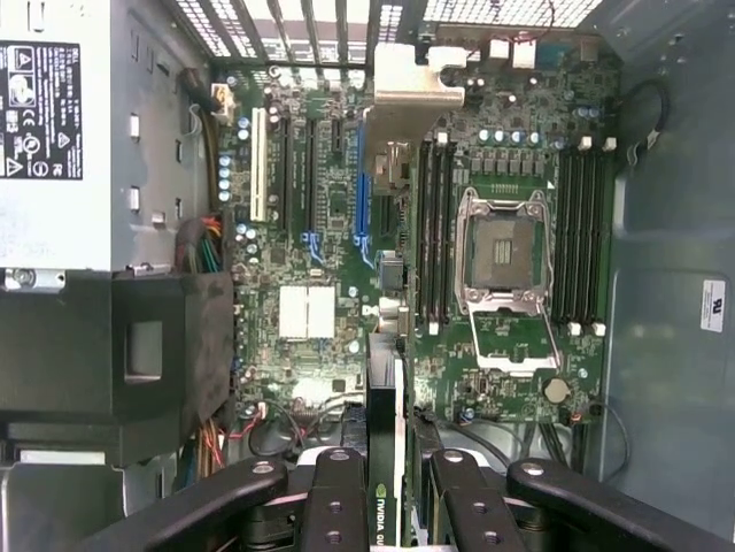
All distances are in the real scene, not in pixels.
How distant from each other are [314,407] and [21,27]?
0.990ft

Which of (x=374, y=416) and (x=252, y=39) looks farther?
(x=252, y=39)

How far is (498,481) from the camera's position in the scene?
3.99 inches

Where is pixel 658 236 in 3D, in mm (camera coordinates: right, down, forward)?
(208, -32, 319)

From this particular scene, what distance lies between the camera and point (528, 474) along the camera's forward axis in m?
0.096

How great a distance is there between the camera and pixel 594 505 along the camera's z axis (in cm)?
8.5

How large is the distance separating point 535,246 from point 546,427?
0.519ft

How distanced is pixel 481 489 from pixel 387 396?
48mm

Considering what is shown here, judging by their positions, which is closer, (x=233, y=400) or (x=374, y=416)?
(x=374, y=416)

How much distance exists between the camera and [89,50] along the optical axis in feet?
0.701

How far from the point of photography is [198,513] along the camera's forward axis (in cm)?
8.0

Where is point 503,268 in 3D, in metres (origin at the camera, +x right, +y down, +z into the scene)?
(0.112, -0.010, 0.369)

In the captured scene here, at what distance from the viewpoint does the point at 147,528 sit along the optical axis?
0.075 m

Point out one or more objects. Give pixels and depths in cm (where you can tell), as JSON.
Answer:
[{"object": "gpu", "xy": [389, 286]}, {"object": "empty CPU socket", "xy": [504, 247], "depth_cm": 36.9}, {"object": "silver bracket", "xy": [401, 87]}]

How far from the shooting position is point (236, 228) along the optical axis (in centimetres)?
35.9

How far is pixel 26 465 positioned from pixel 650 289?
1.331 feet

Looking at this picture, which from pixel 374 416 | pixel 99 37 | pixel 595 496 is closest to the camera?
pixel 595 496

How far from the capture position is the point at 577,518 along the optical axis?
8.7 centimetres
